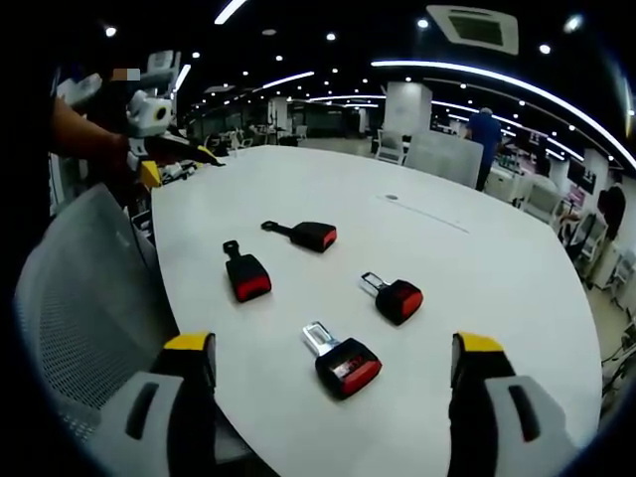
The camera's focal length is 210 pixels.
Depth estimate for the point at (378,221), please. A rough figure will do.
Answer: The point at (378,221) sits about 0.46 metres away.
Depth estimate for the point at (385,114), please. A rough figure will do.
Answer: The point at (385,114) sits about 4.82 metres away.
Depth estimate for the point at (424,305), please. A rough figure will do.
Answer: The point at (424,305) sits about 0.25 metres away.
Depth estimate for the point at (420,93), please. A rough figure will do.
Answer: The point at (420,93) sits about 3.95 metres away.
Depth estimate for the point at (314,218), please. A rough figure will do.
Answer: The point at (314,218) sits about 0.46 metres away.
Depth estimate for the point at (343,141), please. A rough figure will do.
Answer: The point at (343,141) sits about 5.54 metres away.
